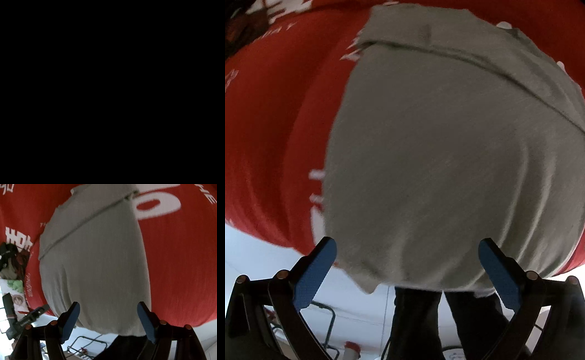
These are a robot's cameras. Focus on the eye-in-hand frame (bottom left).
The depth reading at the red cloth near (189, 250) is 10.4 cm.
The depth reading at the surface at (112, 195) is 16.4 cm.
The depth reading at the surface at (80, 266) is 19.6 cm.
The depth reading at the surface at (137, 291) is 14.2 cm.
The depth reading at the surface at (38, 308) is 20.5 cm.
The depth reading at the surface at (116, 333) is 18.1 cm.
